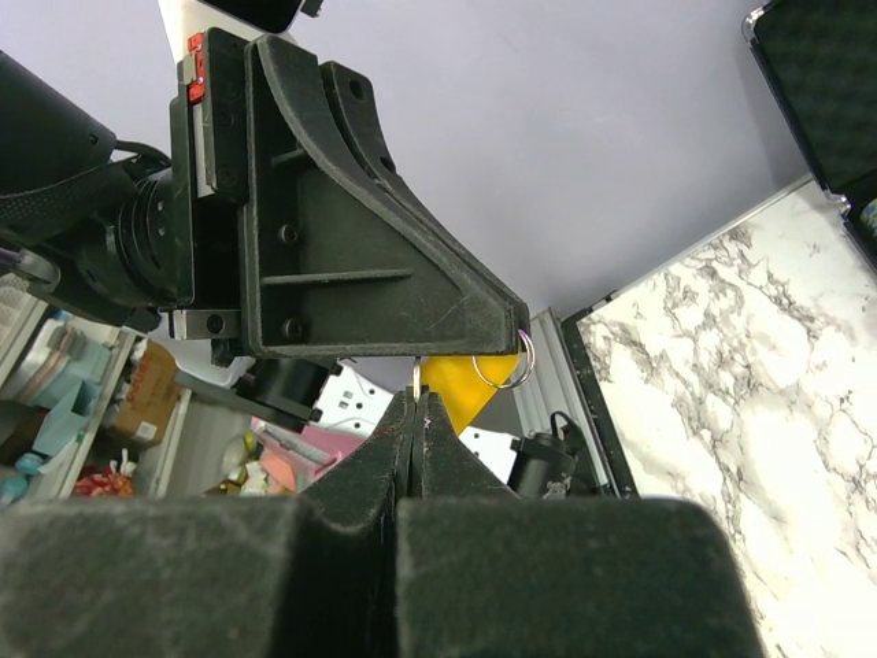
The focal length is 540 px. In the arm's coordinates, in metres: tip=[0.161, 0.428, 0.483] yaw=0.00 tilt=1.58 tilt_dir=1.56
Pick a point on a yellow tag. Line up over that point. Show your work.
Yellow tag: pixel (448, 376)
Spot straight below the gripper: (812, 653)
Error right in the image: about 0.007 m (measured parallel to the ground, though from here the point appears left of the landing spot)
Error up in the image: about 0.009 m
Image right, in the arm's axes = (cos(yaw), sin(yaw)) = (cos(0.00), sin(0.00)) = (1.000, 0.000)
Image up, in the arm's axes = (-sin(yaw), cos(yaw)) = (0.000, 1.000)
Move = error right * image right + error up * image up = 0.007 * (1.000, 0.000) + 0.009 * (0.000, 1.000) = (0.007, 0.009) m
Target = tip + move = (0.161, 0.428) + (0.007, 0.009) = (0.168, 0.437) m
Length of the move = sqrt(0.007^2 + 0.009^2) = 0.011 m
Lined up before moving (within 0.02 m)? 0.011 < 0.02, so yes
